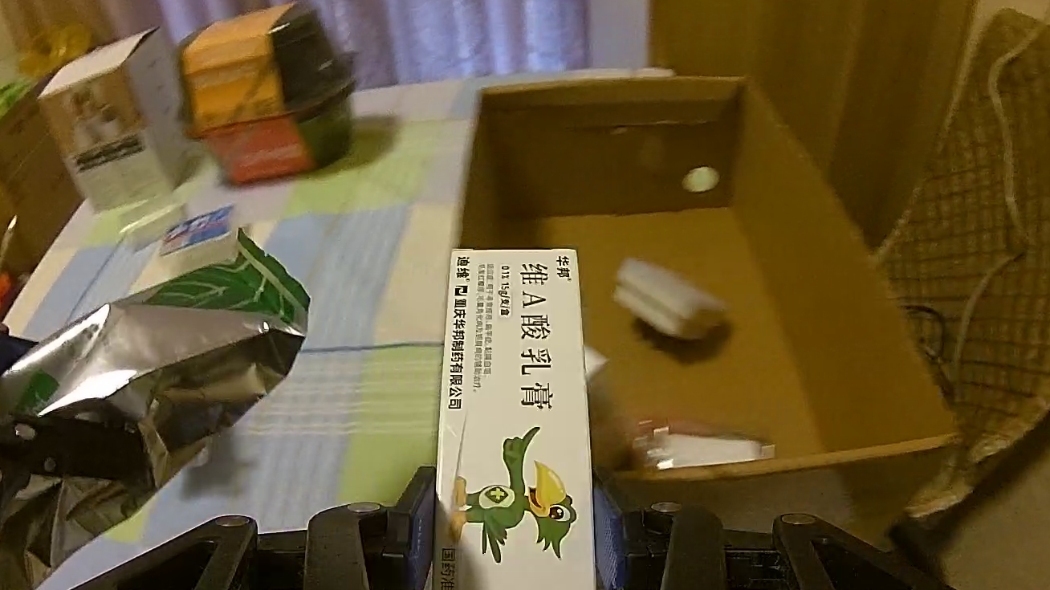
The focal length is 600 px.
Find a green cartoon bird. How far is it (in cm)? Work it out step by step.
Location: (498, 499)
Opposite edges: (452, 535), (562, 484)
Size in pixels = √((562 − 452)² + (535 − 484)²) = 121 px
True size ≈ 2.6 cm
Depth = focal length × true size / size in pixels = 600 × 2.6 / 121 = 12.9 cm
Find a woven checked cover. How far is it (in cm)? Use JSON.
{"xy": [1029, 296], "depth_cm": 50.3}
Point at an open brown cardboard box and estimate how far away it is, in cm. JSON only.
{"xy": [885, 344], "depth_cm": 25.3}
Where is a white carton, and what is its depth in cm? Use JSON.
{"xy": [114, 128], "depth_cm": 55.0}
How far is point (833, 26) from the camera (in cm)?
64.7
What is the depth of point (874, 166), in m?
0.810
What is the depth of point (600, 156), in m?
0.466
